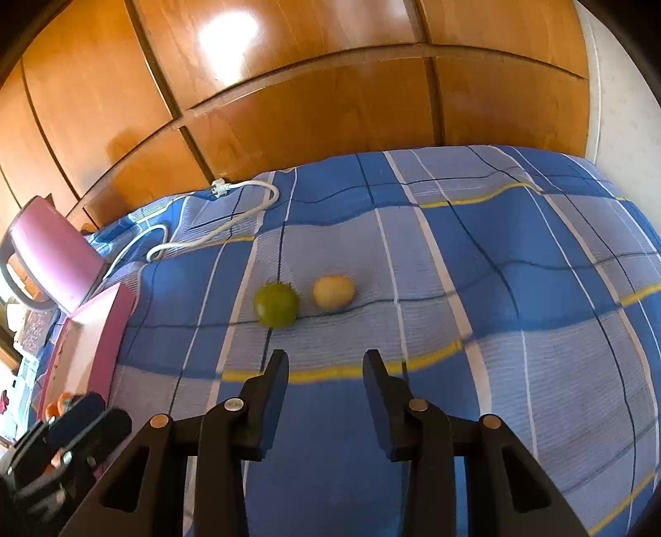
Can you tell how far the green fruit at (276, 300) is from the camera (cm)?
16.9 cm
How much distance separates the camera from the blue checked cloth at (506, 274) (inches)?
5.5 in
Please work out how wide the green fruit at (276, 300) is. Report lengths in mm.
32 mm
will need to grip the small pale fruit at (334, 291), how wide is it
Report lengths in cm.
2.9 cm
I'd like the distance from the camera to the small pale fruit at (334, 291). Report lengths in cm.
17.1 cm
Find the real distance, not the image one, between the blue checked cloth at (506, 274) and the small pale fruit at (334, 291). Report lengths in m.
0.121 m
